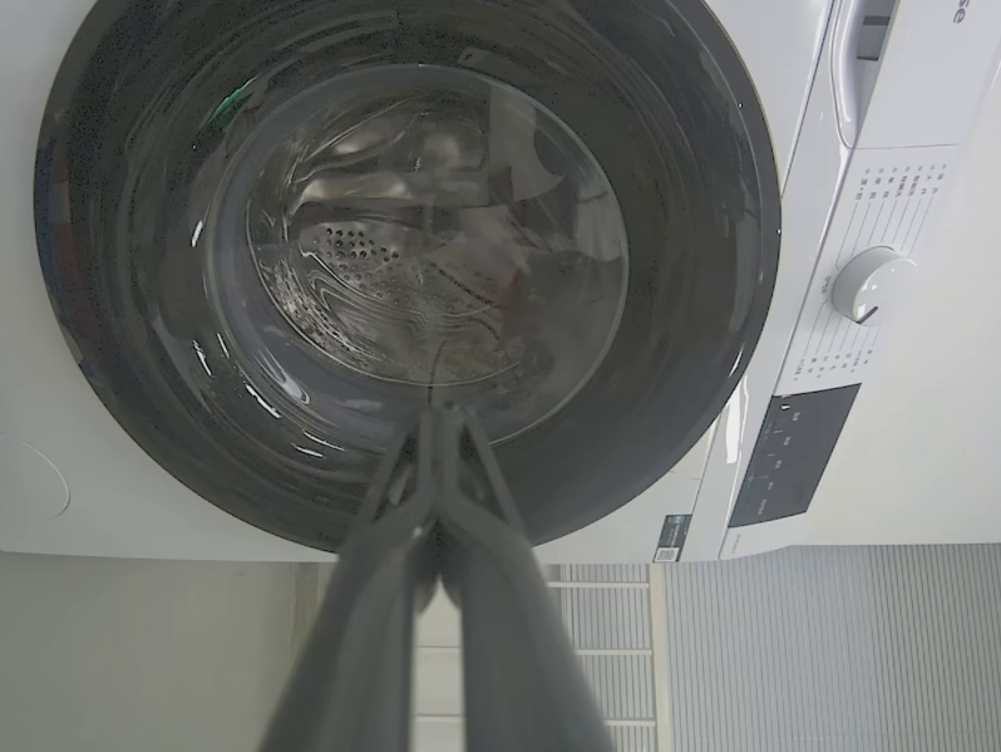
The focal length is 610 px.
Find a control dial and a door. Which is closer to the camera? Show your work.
Control dial: at (871, 284), depth ≈ 44.2 cm
Door: at (117, 200), depth ≈ 38.6 cm
Comparison: 38.6 < 44.2
Closer to the camera: door
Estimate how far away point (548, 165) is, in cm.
42.4
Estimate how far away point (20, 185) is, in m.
0.416
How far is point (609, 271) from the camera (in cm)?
44.9
